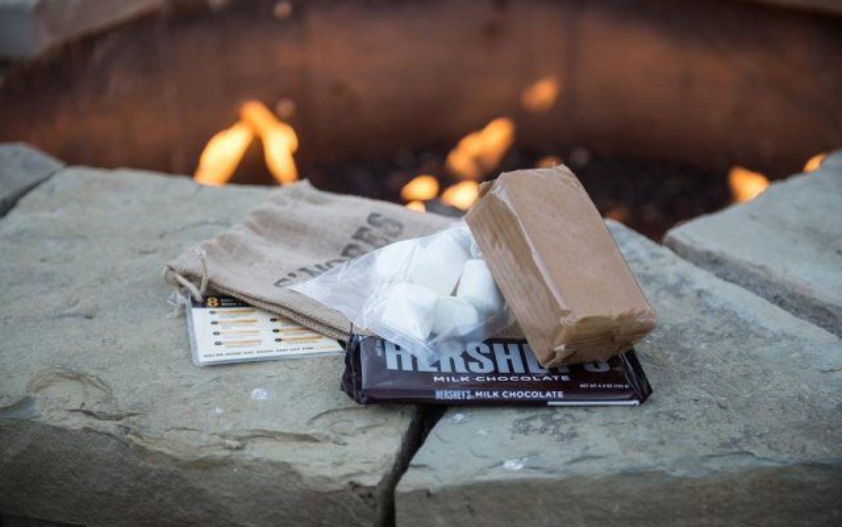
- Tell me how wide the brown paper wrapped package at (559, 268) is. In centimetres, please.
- about 7.2 centimetres
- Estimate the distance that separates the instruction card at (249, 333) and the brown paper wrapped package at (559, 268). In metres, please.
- about 0.214 metres
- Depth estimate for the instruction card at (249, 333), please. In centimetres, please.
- about 98.0 centimetres
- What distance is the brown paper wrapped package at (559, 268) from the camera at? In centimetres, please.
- about 88.9 centimetres
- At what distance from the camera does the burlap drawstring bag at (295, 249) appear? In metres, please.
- about 1.069 metres
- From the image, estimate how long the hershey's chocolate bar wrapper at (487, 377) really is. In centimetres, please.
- about 18.1 centimetres
